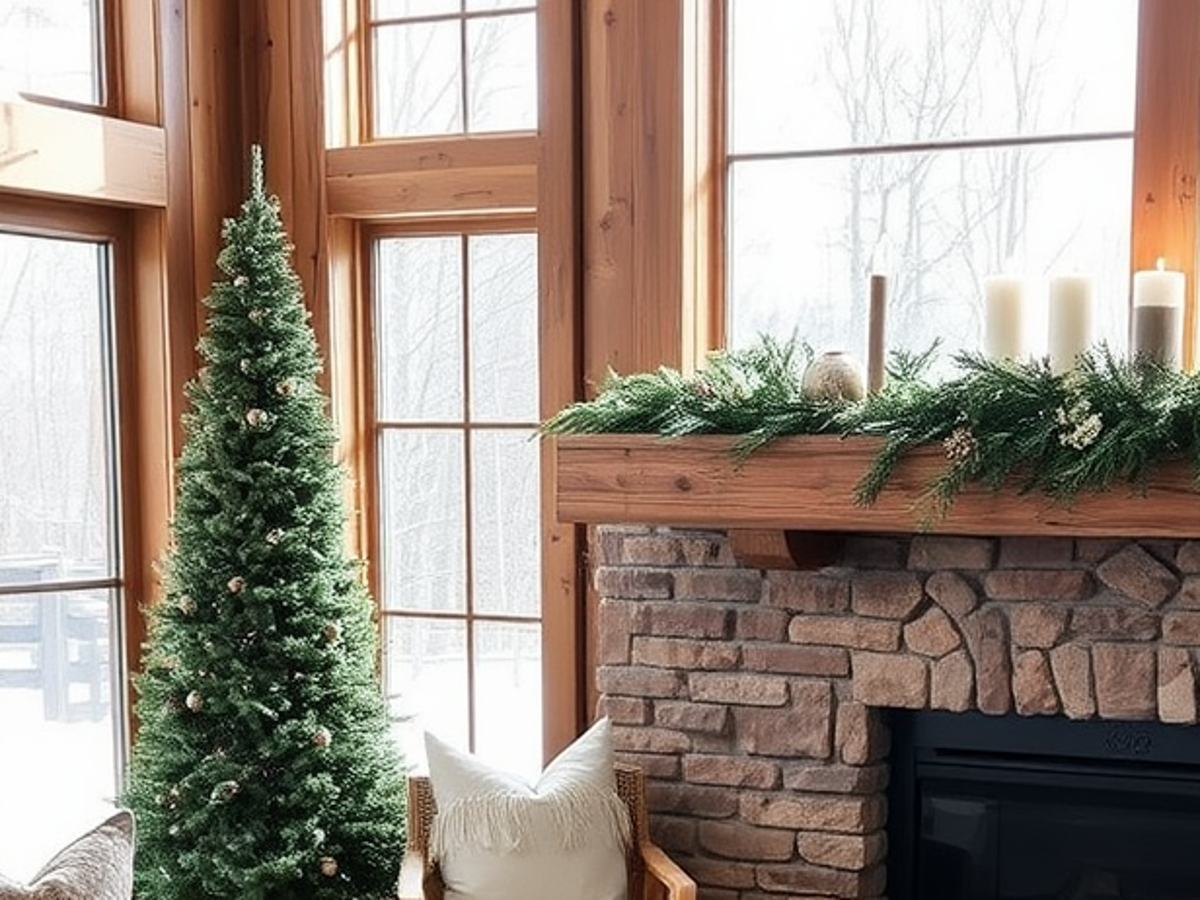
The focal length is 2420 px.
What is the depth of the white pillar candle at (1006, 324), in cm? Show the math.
Edges: (1006, 275), (1006, 363)
Physical size: about 17.4 cm
Size in the image = 363 - 275 = 88 px
Distance = focal length * physical size / size in the image = 2420 * 17.4 / 88 = 478.5 cm
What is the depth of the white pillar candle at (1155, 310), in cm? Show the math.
Edges: (1162, 265), (1157, 367)
Physical size: about 19.6 cm
Size in the image = sqrt((1162 - 1157)^2 + (367 - 265)^2) = 102 px
Distance = focal length * physical size / size in the image = 2420 * 19.6 / 102 = 465.0 cm
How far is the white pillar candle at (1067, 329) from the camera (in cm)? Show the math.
Edges: (1071, 275), (1069, 370)
Physical size: about 18.6 cm
Size in the image = sqrt((1071 - 1069)^2 + (370 - 275)^2) = 95 px
Distance = focal length * physical size / size in the image = 2420 * 18.6 / 95 = 473.8 cm
